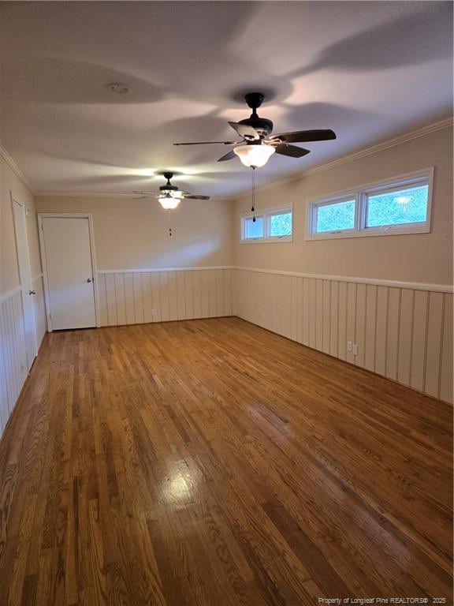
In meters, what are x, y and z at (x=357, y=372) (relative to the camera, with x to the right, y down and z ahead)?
(1.48, 0.78, 3.93)

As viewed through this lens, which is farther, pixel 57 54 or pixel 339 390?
pixel 339 390

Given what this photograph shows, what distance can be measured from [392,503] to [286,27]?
8.21 feet

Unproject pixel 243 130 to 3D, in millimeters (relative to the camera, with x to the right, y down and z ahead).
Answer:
(109, -1110, 2229)

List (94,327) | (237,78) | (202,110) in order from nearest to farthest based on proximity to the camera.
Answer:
1. (237,78)
2. (202,110)
3. (94,327)

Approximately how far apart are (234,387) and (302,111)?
2.59m

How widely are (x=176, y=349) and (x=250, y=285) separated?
7.32 feet

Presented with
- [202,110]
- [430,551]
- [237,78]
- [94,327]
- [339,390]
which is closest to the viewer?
[430,551]

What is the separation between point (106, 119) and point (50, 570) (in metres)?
2.85

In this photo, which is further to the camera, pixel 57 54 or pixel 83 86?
pixel 83 86

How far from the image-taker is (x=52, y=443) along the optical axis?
2.64m

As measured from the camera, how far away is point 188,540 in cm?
175

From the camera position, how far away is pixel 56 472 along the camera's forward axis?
2.29m

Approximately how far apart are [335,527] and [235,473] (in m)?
0.68

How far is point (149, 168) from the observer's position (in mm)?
4281

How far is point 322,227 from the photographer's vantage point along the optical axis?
465cm

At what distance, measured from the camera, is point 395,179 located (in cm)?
344

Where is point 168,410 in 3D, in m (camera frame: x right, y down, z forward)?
(-0.53, 0.98, 3.14)

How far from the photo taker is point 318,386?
3592 millimetres

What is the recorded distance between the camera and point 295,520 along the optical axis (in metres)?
1.85

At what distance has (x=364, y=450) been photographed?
244 cm

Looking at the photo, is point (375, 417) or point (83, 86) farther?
point (375, 417)

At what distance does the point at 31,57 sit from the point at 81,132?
1.17 m
